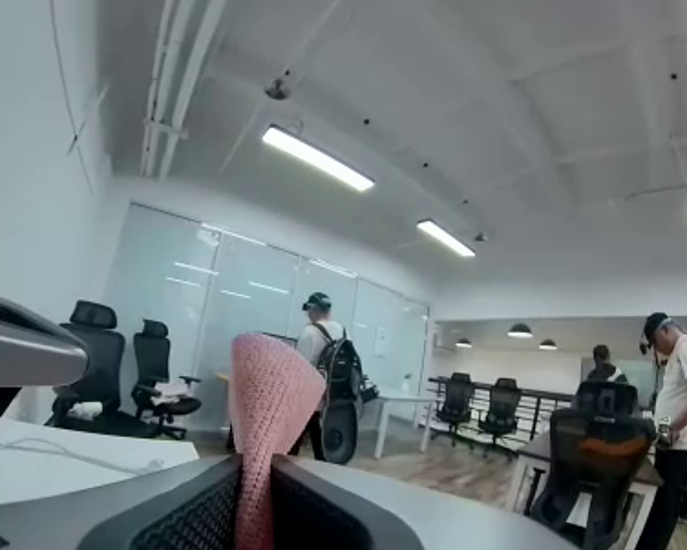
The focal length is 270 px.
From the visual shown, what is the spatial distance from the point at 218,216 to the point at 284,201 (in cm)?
92.4

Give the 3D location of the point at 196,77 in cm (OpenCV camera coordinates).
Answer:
(-87.4, -136.6, 153.9)

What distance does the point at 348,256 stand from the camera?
4.142 meters

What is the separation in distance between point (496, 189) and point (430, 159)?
1045 millimetres

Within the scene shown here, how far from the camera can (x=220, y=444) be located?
221.3 centimetres

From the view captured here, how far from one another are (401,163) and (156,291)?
10.503ft

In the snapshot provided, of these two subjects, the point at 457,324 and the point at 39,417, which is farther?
the point at 457,324

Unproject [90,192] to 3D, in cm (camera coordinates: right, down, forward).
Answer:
(-200.6, -79.4, 169.7)

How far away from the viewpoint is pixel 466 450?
370.9cm

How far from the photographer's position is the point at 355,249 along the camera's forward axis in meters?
4.258

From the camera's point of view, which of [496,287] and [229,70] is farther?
[496,287]

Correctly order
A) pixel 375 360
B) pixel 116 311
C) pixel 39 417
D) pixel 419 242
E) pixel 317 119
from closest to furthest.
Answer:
1. pixel 39 417
2. pixel 116 311
3. pixel 317 119
4. pixel 375 360
5. pixel 419 242

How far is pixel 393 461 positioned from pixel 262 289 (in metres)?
2.575

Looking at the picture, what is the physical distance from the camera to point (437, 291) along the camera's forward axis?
5358mm

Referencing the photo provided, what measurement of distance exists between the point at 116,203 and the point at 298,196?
88.23 inches

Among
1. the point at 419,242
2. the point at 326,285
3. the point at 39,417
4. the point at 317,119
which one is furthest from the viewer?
the point at 419,242

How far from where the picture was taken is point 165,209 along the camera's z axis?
2.555 metres

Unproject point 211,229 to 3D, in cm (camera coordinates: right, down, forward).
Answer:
(-144.2, -55.2, 288.3)

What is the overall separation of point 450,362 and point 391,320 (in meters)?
1.762

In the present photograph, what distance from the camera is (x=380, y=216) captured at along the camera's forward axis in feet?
14.777

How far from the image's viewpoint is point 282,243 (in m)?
3.457

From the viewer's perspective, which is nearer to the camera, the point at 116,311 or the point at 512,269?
the point at 116,311

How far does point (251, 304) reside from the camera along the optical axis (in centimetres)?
306.6
